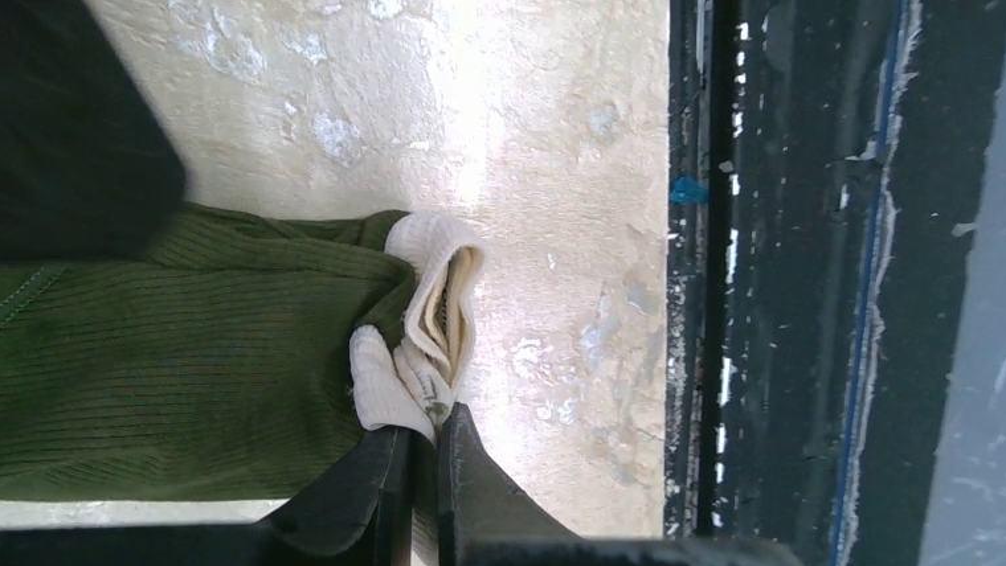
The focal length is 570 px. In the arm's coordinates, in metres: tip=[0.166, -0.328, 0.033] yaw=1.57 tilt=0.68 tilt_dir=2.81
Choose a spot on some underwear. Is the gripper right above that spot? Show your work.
Underwear: at (156, 356)
Spot straight below the gripper: (411, 379)
Gap right in the image ≈ -0.066 m
Gap up in the image ≈ 0.016 m
Image right, in the arm's axes = (cos(yaw), sin(yaw)) = (cos(1.57), sin(1.57)) = (0.001, 1.000)
Image up, in the arm's axes = (-sin(yaw), cos(yaw)) = (-1.000, 0.001)
Move = gap right × image right + gap up × image up = -0.066 × (0.001, 1.000) + 0.016 × (-1.000, 0.001) = (-0.016, -0.066) m
Target = tip + move = (0.166, -0.328) + (-0.016, -0.066) = (0.150, -0.394) m
Distance to move = √((-0.016)² + (-0.066)²) = 0.068 m
Lined up (within 0.02 m)? 0.068 ≥ 0.02, so no
